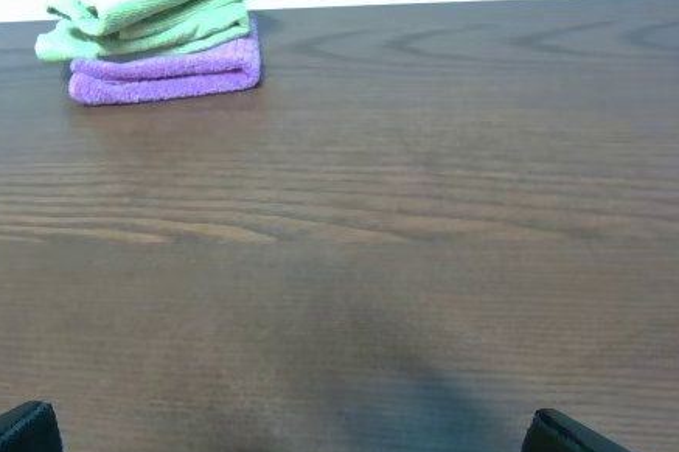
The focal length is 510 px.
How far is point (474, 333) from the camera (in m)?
0.23
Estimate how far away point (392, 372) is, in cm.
22.3
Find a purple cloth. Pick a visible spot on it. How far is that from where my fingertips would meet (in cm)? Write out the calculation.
Where the fingertips would meet: pixel (281, 431), depth ≈ 9.5 cm
Purple cloth: pixel (218, 70), depth ≈ 40.4 cm
Ahead = object depth - fingertip depth = 40.4 - 9.5 = 30.9 cm
Right of the fingertips ≈ -5.4 cm
Down from the fingertips ≈ -18.0 cm
Total distance = sqrt(ahead^2 + right^2 + down^2) = sqrt(30.9^2 + (-5.4)^2 + (-18.0)^2) = 36.2 cm
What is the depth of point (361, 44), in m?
0.46
